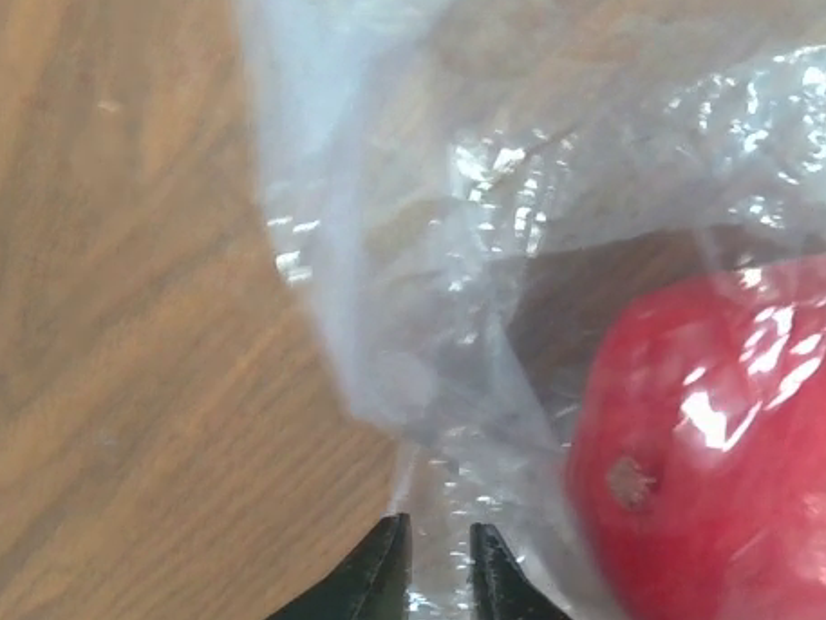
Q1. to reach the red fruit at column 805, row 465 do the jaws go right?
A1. yep

